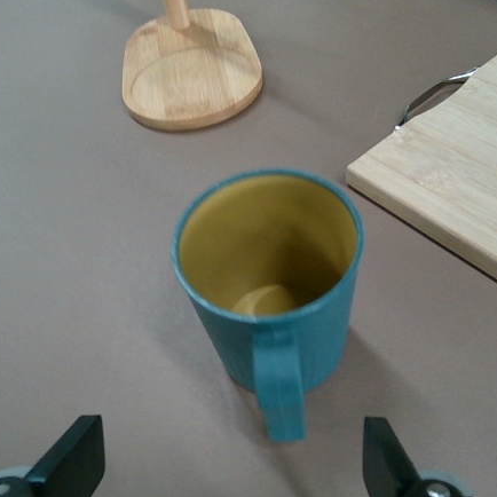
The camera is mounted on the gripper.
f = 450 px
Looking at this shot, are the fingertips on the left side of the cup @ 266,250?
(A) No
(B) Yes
B

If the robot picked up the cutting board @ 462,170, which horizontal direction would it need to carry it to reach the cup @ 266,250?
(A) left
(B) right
A

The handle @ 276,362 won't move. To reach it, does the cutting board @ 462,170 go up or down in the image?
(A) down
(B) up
A

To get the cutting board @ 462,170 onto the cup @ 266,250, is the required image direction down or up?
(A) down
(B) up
A

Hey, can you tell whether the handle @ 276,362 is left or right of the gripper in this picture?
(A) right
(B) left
A

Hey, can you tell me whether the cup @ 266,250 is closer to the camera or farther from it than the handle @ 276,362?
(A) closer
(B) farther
B

